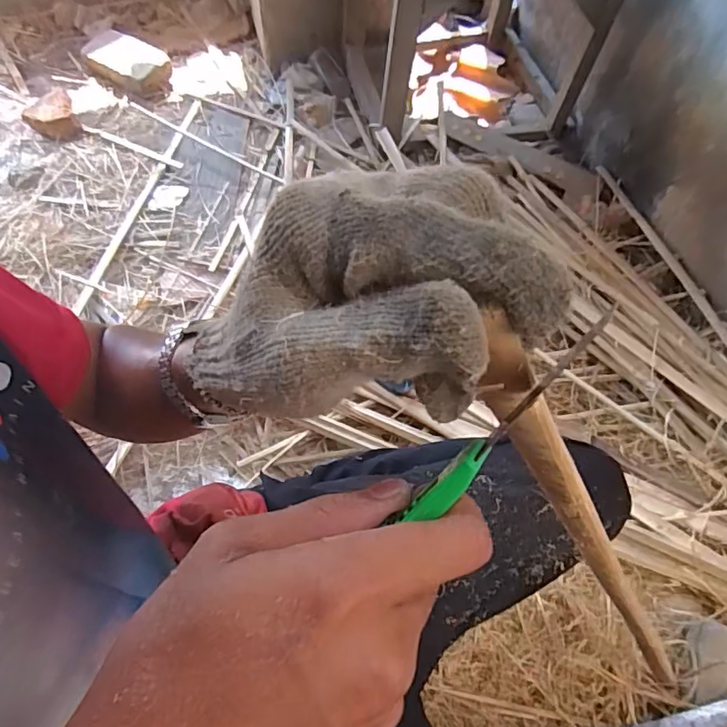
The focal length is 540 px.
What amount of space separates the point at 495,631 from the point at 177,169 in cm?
108.1

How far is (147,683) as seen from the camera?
135 mm

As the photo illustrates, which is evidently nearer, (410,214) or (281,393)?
(410,214)

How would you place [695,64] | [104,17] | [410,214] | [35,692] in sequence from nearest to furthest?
[410,214] → [35,692] → [695,64] → [104,17]

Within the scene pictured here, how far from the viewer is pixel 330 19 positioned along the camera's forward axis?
1255mm

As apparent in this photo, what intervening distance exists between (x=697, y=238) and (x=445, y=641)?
935 millimetres

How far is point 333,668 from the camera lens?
0.442 ft

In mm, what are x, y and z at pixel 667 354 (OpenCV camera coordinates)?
(510, -12, 924)

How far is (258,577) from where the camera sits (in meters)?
0.144

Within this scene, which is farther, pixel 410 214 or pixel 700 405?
pixel 700 405

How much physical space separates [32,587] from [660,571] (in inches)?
30.76

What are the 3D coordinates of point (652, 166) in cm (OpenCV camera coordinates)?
(58.2, -39.5, 113.3)

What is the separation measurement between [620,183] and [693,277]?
0.276m

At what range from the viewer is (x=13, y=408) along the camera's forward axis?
0.292m

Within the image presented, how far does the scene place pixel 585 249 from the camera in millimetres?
1079

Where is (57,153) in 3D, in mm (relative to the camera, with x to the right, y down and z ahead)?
(-688, -467, 1219)

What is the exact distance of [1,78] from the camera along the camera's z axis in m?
1.333

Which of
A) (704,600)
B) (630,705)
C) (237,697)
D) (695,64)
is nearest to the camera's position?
(237,697)

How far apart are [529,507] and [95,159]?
1.182 metres

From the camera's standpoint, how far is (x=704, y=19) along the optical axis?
96.0 centimetres

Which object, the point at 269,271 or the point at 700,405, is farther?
the point at 700,405

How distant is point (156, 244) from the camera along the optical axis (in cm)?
107.2

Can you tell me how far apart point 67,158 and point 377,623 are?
1.360 m
